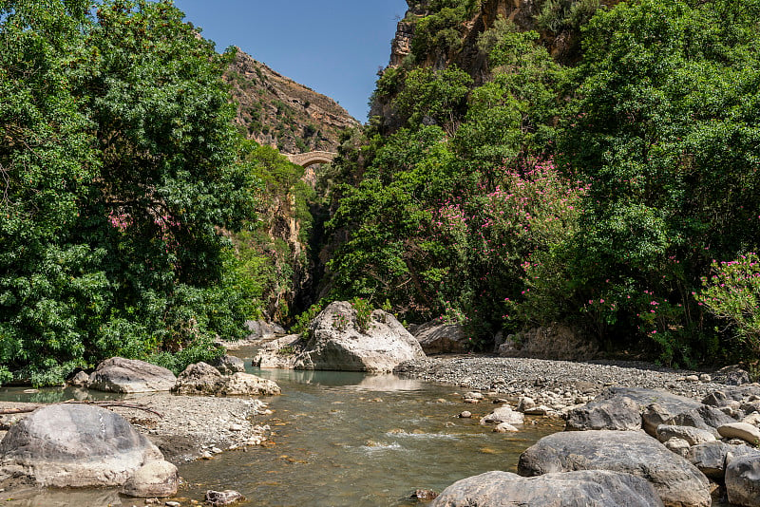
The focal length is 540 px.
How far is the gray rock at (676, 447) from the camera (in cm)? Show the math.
Edges: (664, 441), (687, 455)
True span ≈ 33.7 cm
Apparent span = √((687 - 664)² + (455 - 441)²) = 27 px
Depth = focal length · true span / apparent span = 540 · 33.7 / 27 = 674.0 cm
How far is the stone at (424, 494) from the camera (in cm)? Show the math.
Edges: (412, 492), (438, 496)
True span ≈ 28.4 cm
Apparent span = √((438 - 412)² + (496 - 492)²) = 26 px
Depth = focal length · true span / apparent span = 540 · 28.4 / 26 = 589.8 cm
